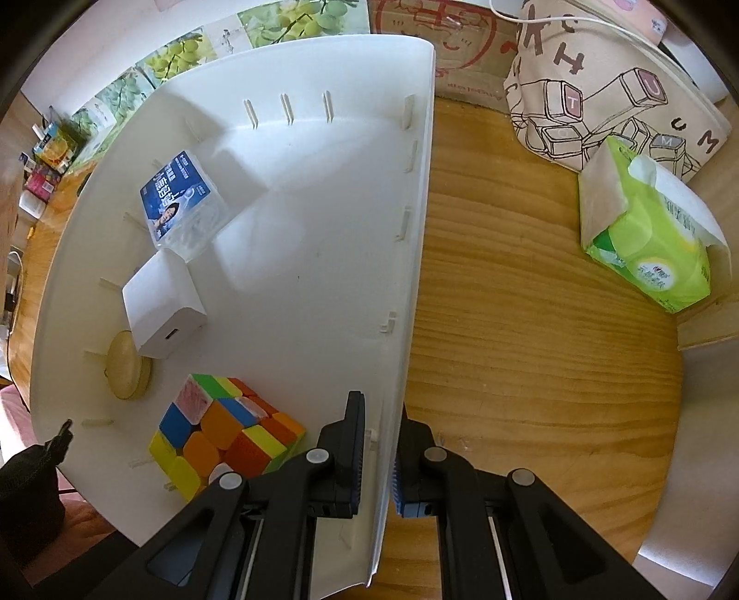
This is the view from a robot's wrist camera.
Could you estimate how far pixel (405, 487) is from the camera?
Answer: 7.1 cm
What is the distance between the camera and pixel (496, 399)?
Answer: 15.8 cm
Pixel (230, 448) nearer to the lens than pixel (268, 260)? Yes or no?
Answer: yes
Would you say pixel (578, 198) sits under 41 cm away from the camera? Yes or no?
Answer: yes
